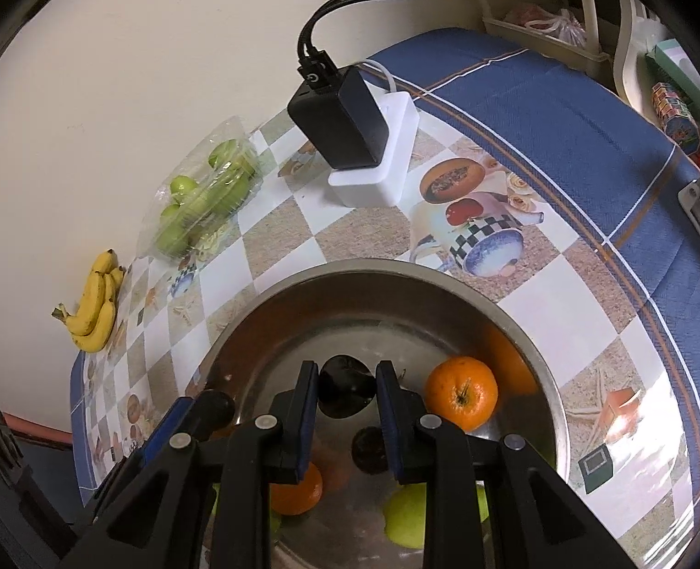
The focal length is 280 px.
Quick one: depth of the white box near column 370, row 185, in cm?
18.4 cm
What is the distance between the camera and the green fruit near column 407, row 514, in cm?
9.3 cm
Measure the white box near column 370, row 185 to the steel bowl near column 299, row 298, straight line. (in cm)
9.0 cm
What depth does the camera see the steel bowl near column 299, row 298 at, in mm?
174 mm
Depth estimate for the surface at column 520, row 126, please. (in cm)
17.7 cm
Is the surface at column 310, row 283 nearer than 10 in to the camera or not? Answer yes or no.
yes
